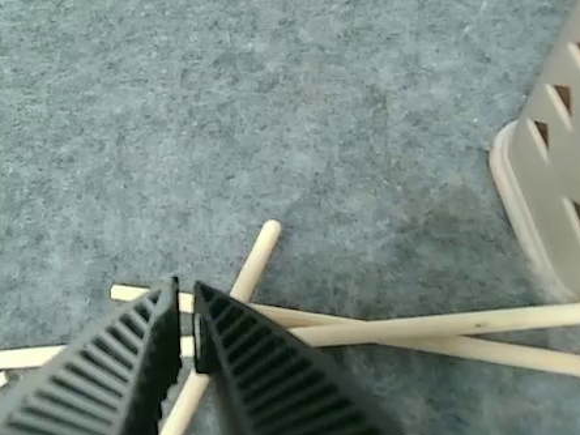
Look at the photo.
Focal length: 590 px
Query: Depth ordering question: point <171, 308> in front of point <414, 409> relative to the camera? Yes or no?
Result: yes
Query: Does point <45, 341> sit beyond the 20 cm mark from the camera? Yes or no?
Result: no
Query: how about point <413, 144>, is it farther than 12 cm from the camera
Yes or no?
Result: yes
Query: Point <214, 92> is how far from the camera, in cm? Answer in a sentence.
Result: From the viewpoint of this photo, point <214, 92> is 19.7 cm away.
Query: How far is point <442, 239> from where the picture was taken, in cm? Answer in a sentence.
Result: The camera sees point <442, 239> at a depth of 18.8 cm.
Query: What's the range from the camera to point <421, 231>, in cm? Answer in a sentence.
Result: In this image, the depth of point <421, 231> is roughly 18.8 cm.
